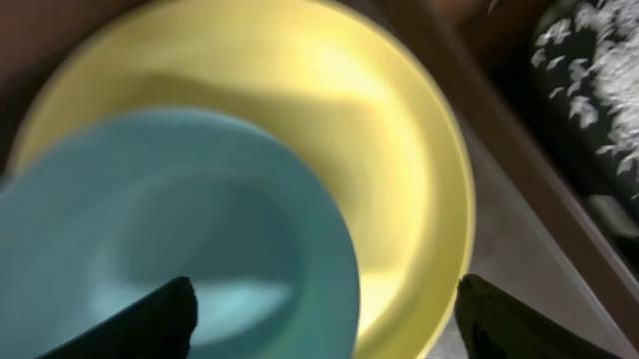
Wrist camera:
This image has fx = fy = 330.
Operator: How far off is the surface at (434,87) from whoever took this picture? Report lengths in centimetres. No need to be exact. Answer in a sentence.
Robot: In camera coordinates, the surface at (434,87) has a depth of 15 cm.
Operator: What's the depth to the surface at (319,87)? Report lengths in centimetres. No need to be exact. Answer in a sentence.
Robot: Relative to the camera, the surface at (319,87) sits at a depth of 15 cm.
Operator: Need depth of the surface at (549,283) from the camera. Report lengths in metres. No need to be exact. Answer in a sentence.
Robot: Relative to the camera, the surface at (549,283) sits at a depth of 0.16 m.
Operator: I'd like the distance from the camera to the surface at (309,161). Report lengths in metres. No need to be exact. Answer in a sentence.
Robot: Looking through the camera, the surface at (309,161) is about 0.15 m away.
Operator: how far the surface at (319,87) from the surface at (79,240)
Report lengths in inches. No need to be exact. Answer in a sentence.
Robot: The actual distance between the surface at (319,87) and the surface at (79,240) is close to 5 in.
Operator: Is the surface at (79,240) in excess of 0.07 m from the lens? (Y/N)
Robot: Y
